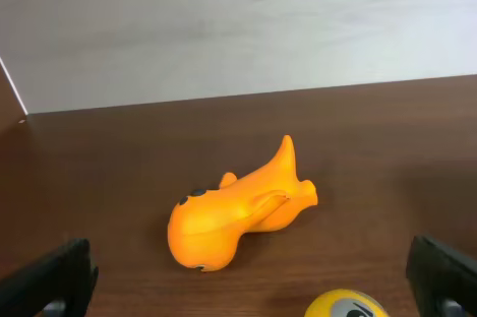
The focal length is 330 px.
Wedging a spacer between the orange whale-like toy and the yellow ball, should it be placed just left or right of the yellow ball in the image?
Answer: left
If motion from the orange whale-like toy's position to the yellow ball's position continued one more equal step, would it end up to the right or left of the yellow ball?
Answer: right
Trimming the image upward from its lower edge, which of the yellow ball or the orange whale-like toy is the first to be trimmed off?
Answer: the yellow ball
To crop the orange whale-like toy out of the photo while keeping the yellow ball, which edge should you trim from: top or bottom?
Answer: top
